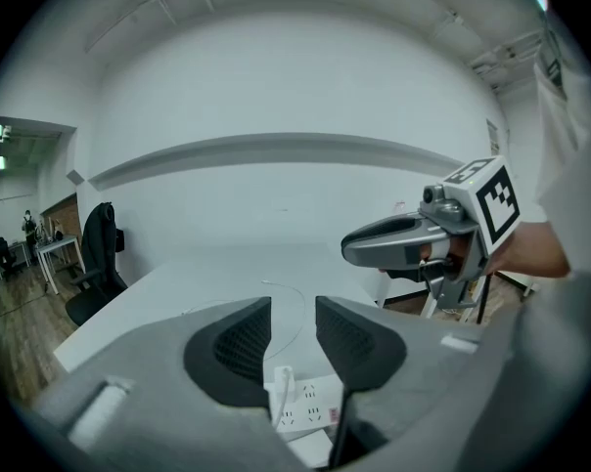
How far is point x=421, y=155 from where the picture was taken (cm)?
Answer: Point x=421, y=155 sits 92.8 centimetres from the camera.
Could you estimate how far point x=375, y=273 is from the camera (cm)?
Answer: Point x=375, y=273 is at a depth of 120.9 centimetres.
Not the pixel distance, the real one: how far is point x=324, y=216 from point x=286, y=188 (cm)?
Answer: Measured in 3D, the distance from point x=324, y=216 to point x=286, y=188 is 34.9 centimetres.
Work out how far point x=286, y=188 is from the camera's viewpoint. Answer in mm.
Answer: Point x=286, y=188 has a depth from the camera of 1015 millimetres.
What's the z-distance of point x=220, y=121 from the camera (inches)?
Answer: From the lens, point x=220, y=121 is about 28.7 inches away.
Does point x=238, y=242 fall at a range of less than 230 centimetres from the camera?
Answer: yep
